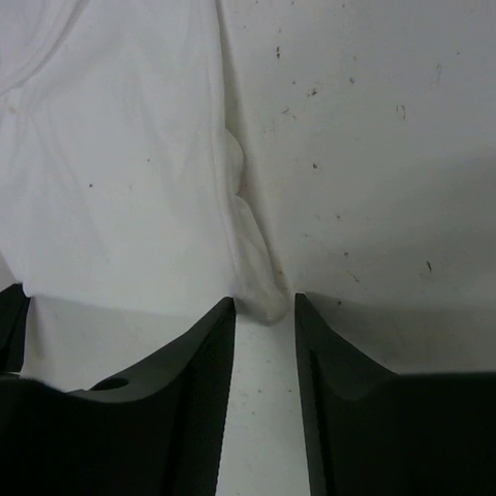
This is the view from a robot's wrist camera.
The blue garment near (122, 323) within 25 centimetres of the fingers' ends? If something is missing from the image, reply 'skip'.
skip

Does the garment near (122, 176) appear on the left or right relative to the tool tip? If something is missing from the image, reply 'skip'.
left

